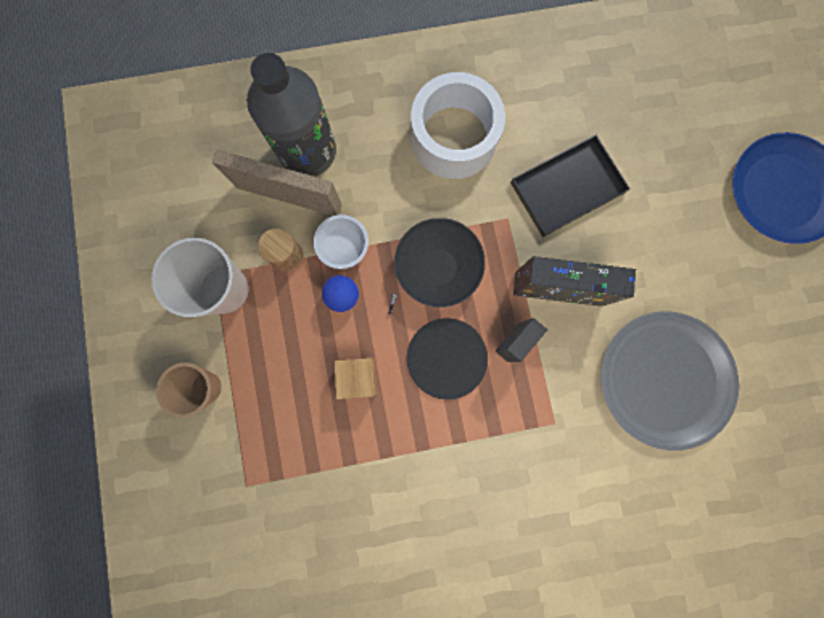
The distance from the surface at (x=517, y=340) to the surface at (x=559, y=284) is 6.7 centimeters.
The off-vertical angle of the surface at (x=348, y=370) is 90°.
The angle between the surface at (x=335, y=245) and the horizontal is 1°.
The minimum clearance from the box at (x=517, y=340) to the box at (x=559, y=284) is 3.0 centimeters.
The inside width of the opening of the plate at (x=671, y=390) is 14.3 centimeters.
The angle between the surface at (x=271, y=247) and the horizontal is 0°.
